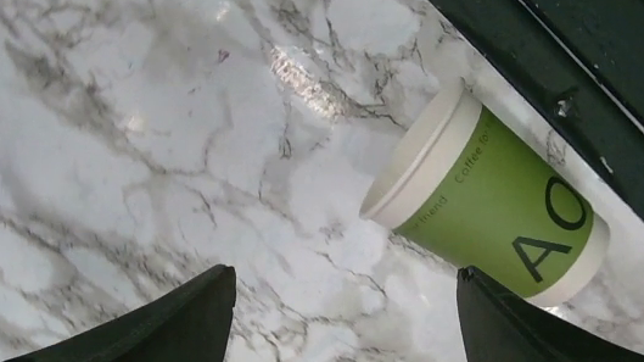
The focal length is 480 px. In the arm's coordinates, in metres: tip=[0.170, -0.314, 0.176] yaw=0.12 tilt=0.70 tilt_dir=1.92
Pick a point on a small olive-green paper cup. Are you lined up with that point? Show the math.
Small olive-green paper cup: pixel (464, 188)
Going straight down, the gripper lands at: (386, 224)
Gap right in the image ≈ 0.037 m
Gap up in the image ≈ 0.019 m
Image right, in the arm's axes = (cos(yaw), sin(yaw)) = (cos(0.12), sin(0.12)) = (0.993, 0.120)
Image up, in the arm's axes = (-sin(yaw), cos(yaw)) = (-0.120, 0.993)
Move = gap right × image right + gap up × image up = 0.037 × (0.993, 0.120) + 0.019 × (-0.120, 0.993) = (0.034, 0.023) m
New position = tip + move = (0.170, -0.314) + (0.034, 0.023) = (0.204, -0.291) m
Length of the move = √(0.034² + 0.023²) = 0.041 m
Lined up (within 0.02 m)? 0.041 ≥ 0.02, so no
